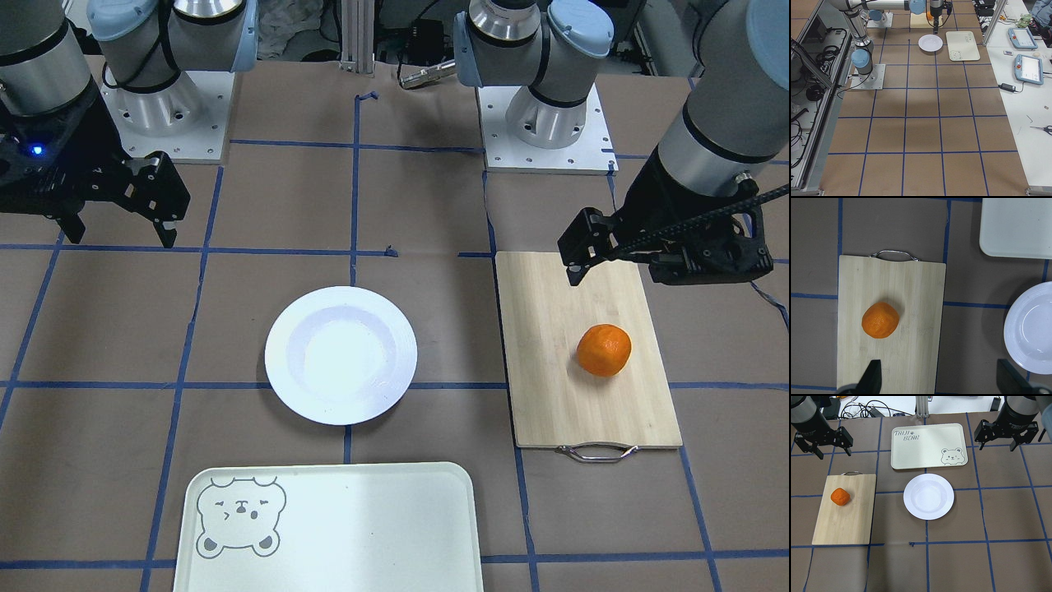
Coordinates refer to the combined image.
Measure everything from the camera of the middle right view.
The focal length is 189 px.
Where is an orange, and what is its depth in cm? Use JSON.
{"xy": [880, 320], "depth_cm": 38.1}
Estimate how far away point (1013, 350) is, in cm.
44.2
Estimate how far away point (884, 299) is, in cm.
44.6
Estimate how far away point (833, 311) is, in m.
0.455
